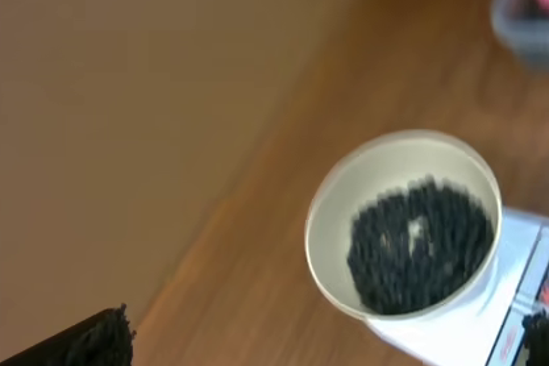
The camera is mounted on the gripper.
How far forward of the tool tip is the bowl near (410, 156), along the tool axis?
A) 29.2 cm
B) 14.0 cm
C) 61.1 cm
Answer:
A) 29.2 cm
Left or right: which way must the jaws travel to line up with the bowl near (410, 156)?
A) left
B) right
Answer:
B) right
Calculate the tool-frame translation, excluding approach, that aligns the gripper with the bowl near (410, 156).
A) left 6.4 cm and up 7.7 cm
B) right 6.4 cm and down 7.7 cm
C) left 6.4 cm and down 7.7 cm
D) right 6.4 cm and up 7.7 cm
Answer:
B) right 6.4 cm and down 7.7 cm
